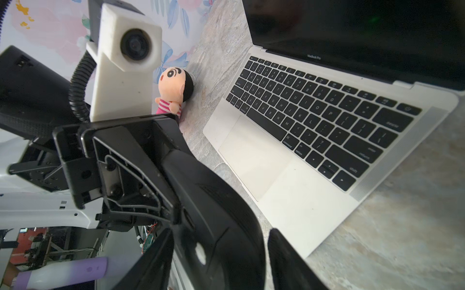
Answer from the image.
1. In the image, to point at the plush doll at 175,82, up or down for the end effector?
up
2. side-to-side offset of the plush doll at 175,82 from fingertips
5.4 inches to the left
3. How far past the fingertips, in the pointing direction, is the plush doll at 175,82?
16.8 inches
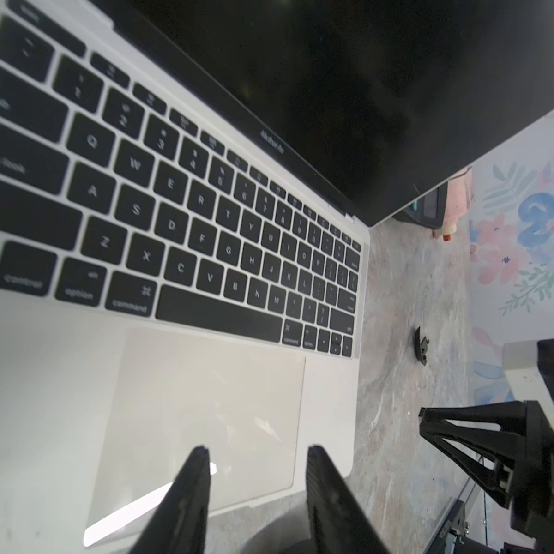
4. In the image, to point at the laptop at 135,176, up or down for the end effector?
up
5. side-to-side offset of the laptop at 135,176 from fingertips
2.3 inches to the left
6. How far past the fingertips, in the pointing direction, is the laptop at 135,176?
3.5 inches
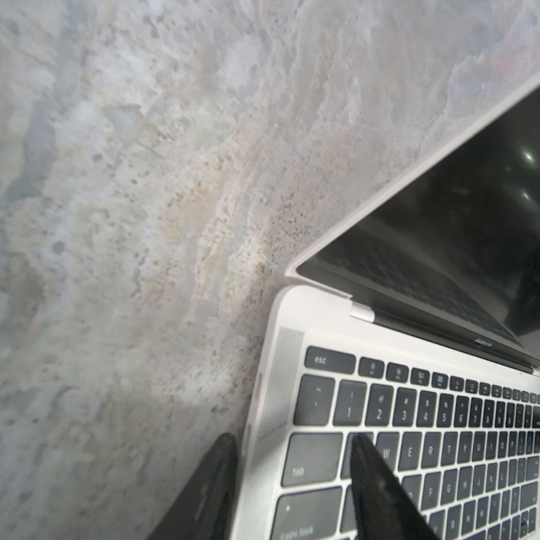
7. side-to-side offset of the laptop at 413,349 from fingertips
2.2 inches to the right
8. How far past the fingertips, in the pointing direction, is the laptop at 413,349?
1.9 inches
